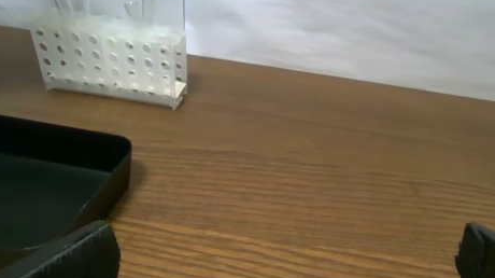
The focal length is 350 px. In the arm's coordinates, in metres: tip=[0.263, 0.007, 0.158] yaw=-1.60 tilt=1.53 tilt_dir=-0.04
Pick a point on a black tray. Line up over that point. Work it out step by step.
Black tray: at (38, 175)
Where the gripper would land: below the picture
Error right in the picture ≈ -0.223 m
Error up in the picture ≈ 0.194 m
Picture right, in the arm's axes = (cos(yaw), sin(yaw)) = (cos(-1.60), sin(-1.60)) = (-0.029, -1.000)
Picture up, in the arm's axes = (-sin(yaw), cos(yaw)) = (1.000, -0.029)
Move = error right * picture right + error up * picture up = -0.223 * (-0.029, -1.000) + 0.194 * (1.000, -0.029) = (0.200, 0.217) m
New position = tip + move = (0.263, 0.007) + (0.200, 0.217) = (0.463, 0.224) m
Length of the move = sqrt(0.200^2 + 0.217^2) = 0.295 m
Lined up before moving (within 0.02 m)? 0.295 >= 0.02, so no
